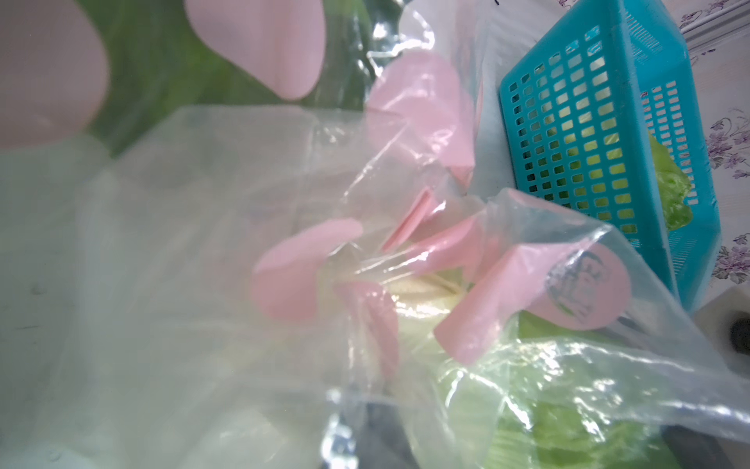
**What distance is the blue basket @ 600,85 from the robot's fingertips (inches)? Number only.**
9.3

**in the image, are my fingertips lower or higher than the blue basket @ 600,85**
lower

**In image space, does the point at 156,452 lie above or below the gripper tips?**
below

